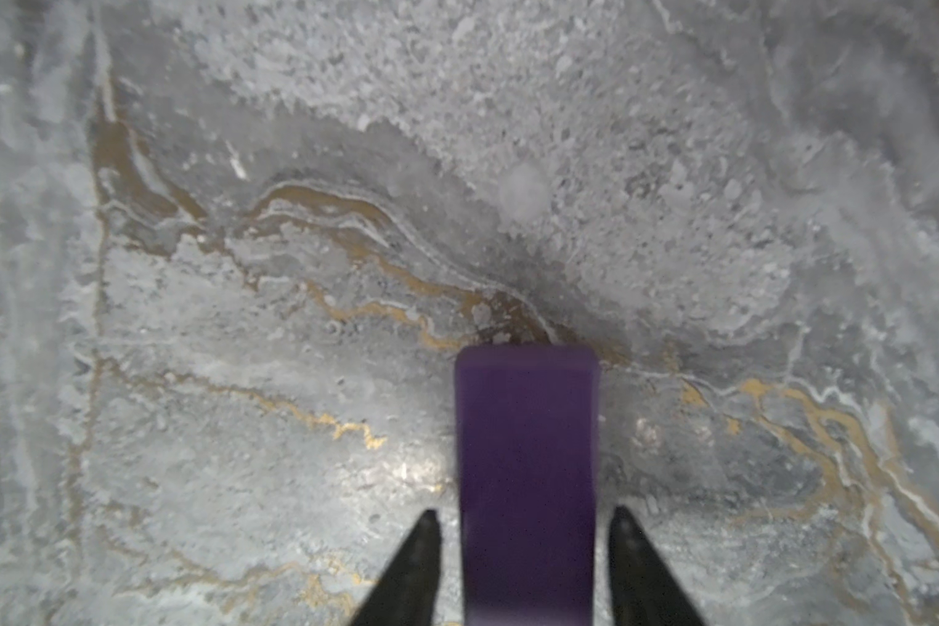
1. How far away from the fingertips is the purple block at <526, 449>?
Roughly 0.026 meters.
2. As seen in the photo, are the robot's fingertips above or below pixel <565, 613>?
Above.
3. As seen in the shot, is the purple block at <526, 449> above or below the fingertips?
Above.
